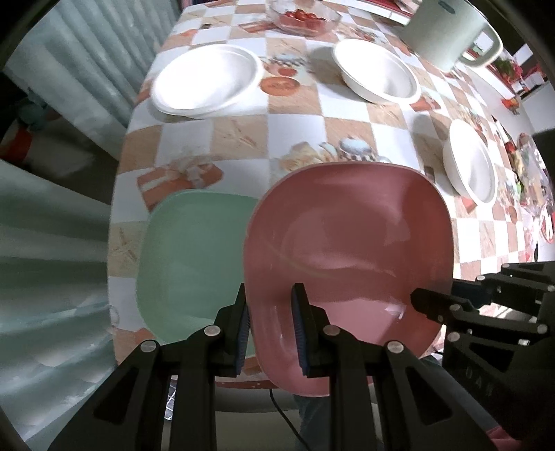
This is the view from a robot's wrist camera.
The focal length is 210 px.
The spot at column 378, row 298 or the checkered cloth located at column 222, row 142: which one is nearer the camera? The spot at column 378, row 298
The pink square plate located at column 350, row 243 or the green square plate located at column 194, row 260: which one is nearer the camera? The pink square plate
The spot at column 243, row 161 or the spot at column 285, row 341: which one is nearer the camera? The spot at column 285, row 341
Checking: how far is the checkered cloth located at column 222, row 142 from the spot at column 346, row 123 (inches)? 5.8 inches
